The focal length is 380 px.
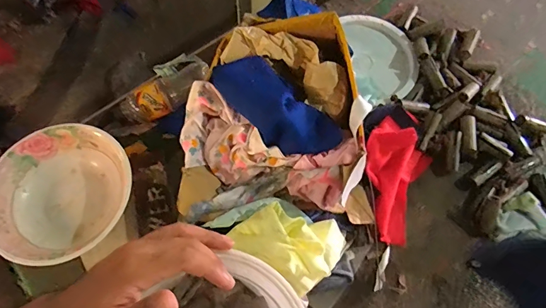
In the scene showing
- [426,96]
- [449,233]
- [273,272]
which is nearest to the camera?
[273,272]

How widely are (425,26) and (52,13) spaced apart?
5.867 feet

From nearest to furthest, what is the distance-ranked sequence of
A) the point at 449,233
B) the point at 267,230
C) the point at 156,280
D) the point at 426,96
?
the point at 156,280 < the point at 267,230 < the point at 449,233 < the point at 426,96

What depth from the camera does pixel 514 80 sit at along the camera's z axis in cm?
68.2

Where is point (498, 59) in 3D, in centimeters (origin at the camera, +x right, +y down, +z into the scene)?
(41.3, -17.3, 69.9)

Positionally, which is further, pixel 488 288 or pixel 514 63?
pixel 514 63

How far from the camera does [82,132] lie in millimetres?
556

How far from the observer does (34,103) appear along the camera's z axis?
5.568 feet

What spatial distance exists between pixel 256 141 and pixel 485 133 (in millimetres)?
376

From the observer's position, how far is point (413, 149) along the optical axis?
60.1 centimetres

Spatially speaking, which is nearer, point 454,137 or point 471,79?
point 454,137

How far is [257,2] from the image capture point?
800 mm

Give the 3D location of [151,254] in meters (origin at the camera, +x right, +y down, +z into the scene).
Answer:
(-0.101, 0.083, 0.315)

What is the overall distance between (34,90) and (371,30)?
1529 millimetres

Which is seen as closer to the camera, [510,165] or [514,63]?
[510,165]

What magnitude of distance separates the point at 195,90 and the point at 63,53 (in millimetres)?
1744

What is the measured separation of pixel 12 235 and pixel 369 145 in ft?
1.696

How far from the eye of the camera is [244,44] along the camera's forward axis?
1.766 feet

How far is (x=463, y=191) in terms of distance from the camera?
1.956 ft

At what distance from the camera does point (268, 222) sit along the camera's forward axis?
1.628 ft

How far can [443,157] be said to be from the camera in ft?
1.981

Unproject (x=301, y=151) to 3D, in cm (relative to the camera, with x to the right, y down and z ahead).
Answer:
(3.7, -0.3, 49.7)

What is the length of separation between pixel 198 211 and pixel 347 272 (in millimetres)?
227
